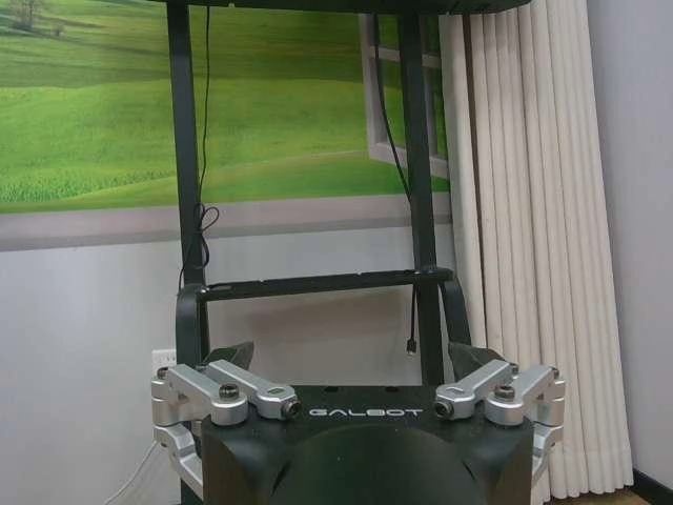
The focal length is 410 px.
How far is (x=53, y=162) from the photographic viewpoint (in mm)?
932

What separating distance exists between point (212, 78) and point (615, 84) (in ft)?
3.154

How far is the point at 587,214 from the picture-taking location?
3.213 feet

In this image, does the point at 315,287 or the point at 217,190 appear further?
the point at 217,190

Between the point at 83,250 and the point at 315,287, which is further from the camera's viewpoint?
the point at 83,250

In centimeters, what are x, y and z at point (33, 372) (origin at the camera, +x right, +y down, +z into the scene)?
(-67.7, 26.6, 92.8)

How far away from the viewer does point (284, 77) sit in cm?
101.1

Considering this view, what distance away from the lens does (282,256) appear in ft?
3.313

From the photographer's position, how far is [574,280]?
97.3 cm

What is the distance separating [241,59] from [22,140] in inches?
20.85

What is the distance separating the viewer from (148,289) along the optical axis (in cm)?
96.3

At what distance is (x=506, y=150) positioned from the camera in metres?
0.953

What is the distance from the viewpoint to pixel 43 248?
929mm

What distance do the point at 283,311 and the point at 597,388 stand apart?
30.54 inches

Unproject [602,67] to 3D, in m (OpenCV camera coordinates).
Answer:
(0.664, -0.462, 1.004)

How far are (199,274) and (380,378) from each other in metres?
0.518

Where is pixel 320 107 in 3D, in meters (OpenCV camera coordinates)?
(-0.028, -0.368, 1.024)

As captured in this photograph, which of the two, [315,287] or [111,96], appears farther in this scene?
[111,96]

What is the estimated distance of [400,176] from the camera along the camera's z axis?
41.36 inches

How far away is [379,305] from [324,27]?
27.96 inches

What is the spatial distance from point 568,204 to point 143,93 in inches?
40.82
